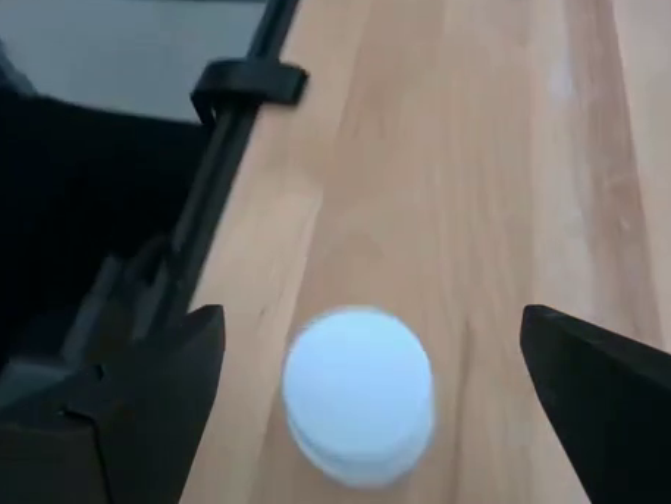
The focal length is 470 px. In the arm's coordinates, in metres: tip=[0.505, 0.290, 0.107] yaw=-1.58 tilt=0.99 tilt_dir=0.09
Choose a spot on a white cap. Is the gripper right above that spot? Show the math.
White cap: at (357, 391)
Spot straight below the gripper: (367, 333)
Gap right in the image ≈ -0.003 m
Gap up in the image ≈ -0.014 m
Image right, in the arm's axes = (cos(yaw), sin(yaw)) = (cos(-1.58), sin(-1.58)) = (-0.009, -1.000)
Image up, in the arm's axes = (-sin(yaw), cos(yaw)) = (1.000, -0.009)
Move = gap right * image right + gap up * image up = -0.003 * (-0.009, -1.000) + (-0.014) * (1.000, -0.009) = (-0.014, 0.003) m
Goal = tip + move = (0.505, 0.290) + (-0.014, 0.003) = (0.491, 0.293) m
Distance to move = sqrt((-0.014)^2 + 0.003^2) = 0.014 m
Lined up (within 0.02 m)? 0.014 < 0.02, so yes
